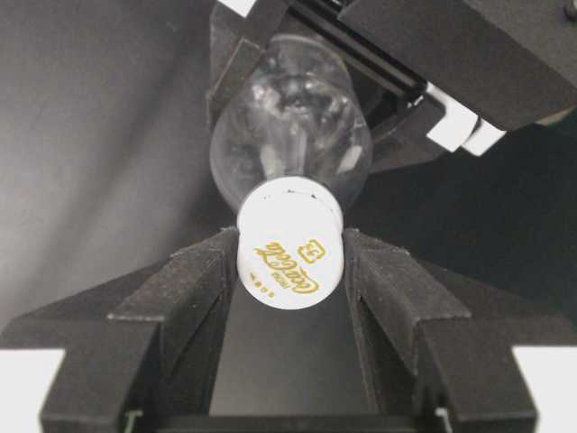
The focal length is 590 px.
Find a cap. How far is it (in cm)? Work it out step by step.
Position in the image: (289, 221)
Endpoints: (290, 177), (290, 308)
Size in pixels = 308 - 177 = 131 px
True size ≈ 3.8 cm
Distance = focal length × true size / size in pixels = 590 × 3.8 / 131 = 17.1 cm
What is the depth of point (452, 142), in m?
0.248
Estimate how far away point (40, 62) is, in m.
0.322
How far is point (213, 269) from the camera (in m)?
0.125
